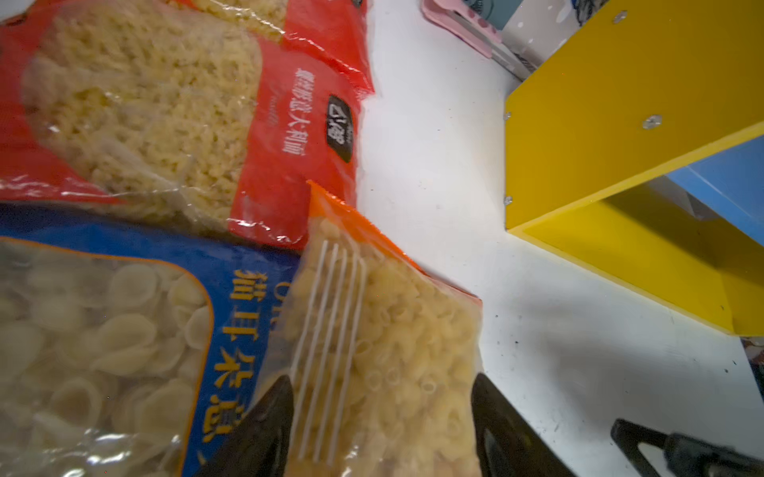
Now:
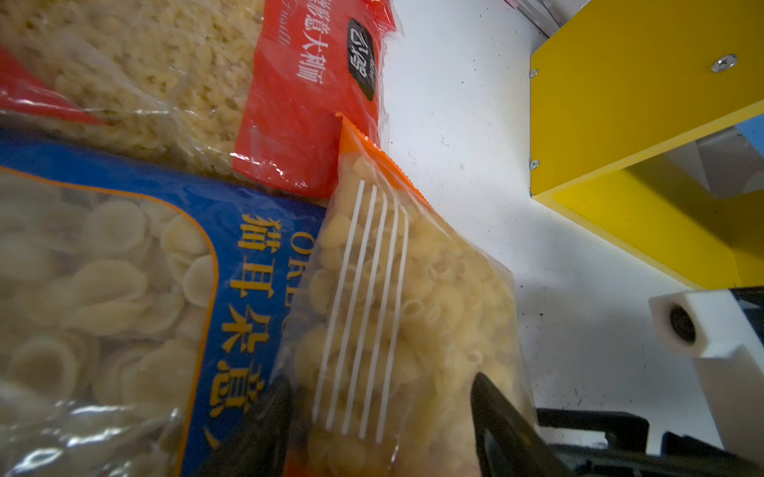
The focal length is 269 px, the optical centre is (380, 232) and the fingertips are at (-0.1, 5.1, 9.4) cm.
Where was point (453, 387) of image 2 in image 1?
[403, 415]
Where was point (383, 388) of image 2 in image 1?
[335, 420]
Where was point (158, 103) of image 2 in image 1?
[169, 183]
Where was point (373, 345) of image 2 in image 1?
[328, 384]
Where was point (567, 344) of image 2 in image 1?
[543, 370]
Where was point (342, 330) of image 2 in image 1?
[303, 370]
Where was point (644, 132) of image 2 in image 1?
[598, 175]
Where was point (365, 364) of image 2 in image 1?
[320, 400]
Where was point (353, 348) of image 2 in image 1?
[310, 387]
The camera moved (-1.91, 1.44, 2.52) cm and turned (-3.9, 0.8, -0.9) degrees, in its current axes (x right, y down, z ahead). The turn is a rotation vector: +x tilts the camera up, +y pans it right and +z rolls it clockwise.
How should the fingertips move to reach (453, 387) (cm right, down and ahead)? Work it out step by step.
Match in image 1: (403, 415)
Lens distortion: small
Without the rotation = (403, 415) rotated by (3.9, -0.8, 0.9) degrees = (396, 389)
Shift in x = 396 - 453 = -57 px
Pixels from centre = 396 - 380 = 16 px
Depth = (focal length * move right - pixels from centre * move ahead) / shift = (269 * (-1.91) - 16 * 2.52) / (-57) = (-513.79 - 40.32) / (-57) = -554.11 / (-57) = 9.7 cm
Right of the camera: about 2.6 cm
Down from the camera: about 5.3 cm
Offset = (right, down, depth) - fingertips = (2.6, 5.3, 9.7) - (-0.1, 5.1, 9.4) = (2.7, 0.2, 0.3) cm
Between the fingers? maybe
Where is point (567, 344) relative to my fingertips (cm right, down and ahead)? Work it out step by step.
Match in image 1: (543, 370)
Lens distortion: small
Without the rotation = (543, 370) rotated by (3.9, -0.8, 0.9) degrees = (531, 349)
Shift in x = 531 - 567 = -36 px
Pixels from centre = 531 - 380 = 151 px
Depth = (focal length * move right - pixels from centre * move ahead) / shift = (269 * (-1.91) - 151 * 2.52) / (-36) = (-513.79 - 380.52) / (-36) = -894.31 / (-36) = 24.8 cm
Right of the camera: about 17.3 cm
Down from the camera: about 9.7 cm
Offset = (right, down, depth) - fingertips = (17.3, 9.7, 24.8) - (-0.1, 5.1, 9.4) = (17.4, 4.6, 15.4) cm
Between the fingers? no
